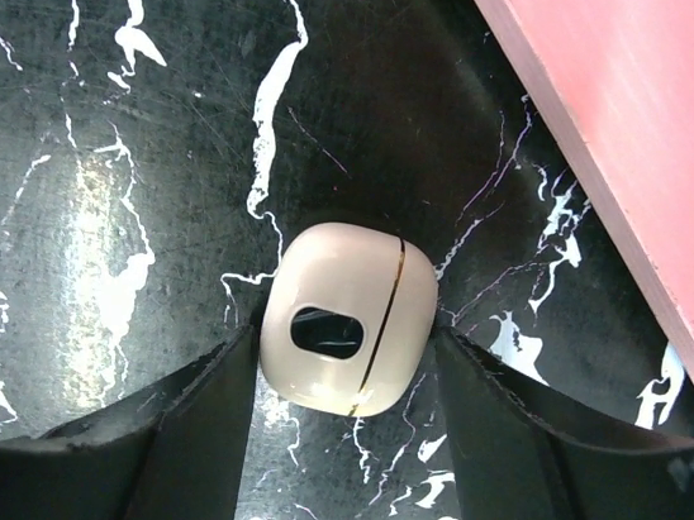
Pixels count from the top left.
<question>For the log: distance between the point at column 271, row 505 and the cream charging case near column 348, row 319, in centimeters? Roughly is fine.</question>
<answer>8 cm</answer>
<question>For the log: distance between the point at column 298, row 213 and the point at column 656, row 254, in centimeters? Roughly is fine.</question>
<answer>9 cm</answer>
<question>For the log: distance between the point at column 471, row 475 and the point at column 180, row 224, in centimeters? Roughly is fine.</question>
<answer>10 cm</answer>
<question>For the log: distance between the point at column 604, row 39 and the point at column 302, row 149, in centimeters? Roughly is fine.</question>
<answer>8 cm</answer>
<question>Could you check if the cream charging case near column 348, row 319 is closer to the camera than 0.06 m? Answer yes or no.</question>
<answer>No</answer>
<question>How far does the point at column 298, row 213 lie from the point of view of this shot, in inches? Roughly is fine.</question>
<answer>6 in</answer>
